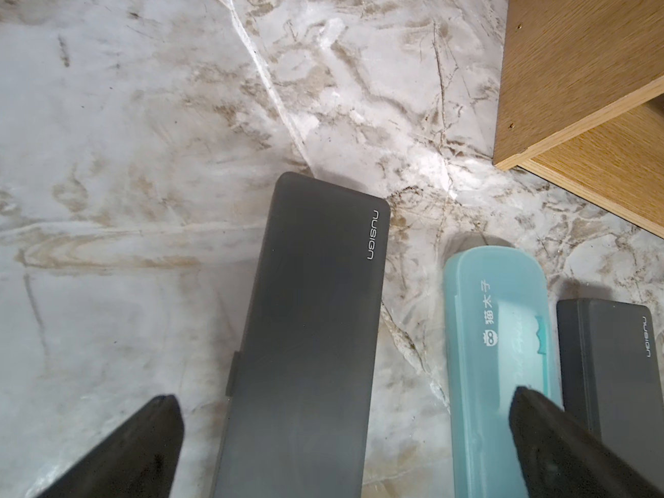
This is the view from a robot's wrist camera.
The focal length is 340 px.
the teal case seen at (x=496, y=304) horizontal side vs hand ... right
the teal case ahead of fingertips along the gripper's axis (cm) ... 10.2
